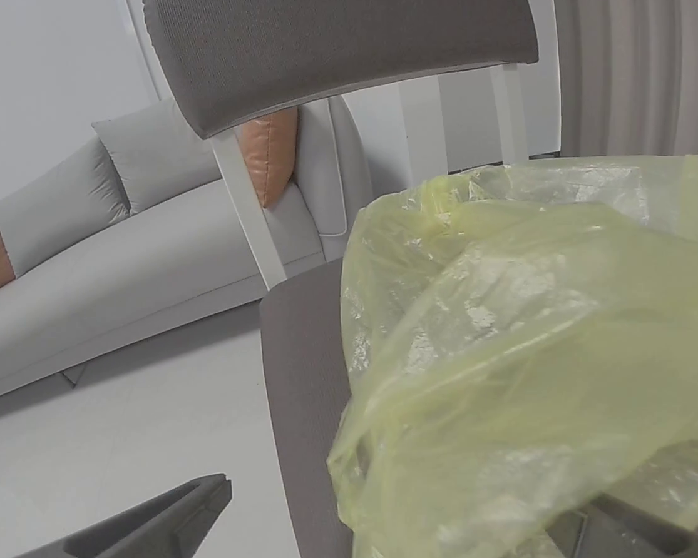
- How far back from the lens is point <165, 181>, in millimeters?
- 1150 mm
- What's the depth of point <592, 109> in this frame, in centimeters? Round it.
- 136 cm
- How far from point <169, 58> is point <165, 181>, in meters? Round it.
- 1.09 m
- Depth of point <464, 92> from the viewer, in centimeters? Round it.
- 144 cm
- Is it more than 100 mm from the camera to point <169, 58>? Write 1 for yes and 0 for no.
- 1
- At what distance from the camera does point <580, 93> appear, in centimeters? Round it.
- 140 cm
